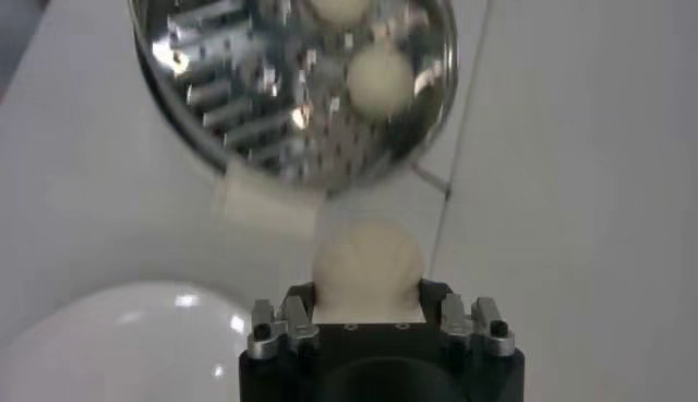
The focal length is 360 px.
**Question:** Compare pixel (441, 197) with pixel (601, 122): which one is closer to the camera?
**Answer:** pixel (601, 122)

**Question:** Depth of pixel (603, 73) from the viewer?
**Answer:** 0.470 metres

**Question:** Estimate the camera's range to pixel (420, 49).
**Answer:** 0.392 metres

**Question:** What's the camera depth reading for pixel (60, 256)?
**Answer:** 0.390 metres

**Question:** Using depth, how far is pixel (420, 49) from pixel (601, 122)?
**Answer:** 0.258 metres

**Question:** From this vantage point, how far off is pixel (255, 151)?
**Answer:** 0.344 metres

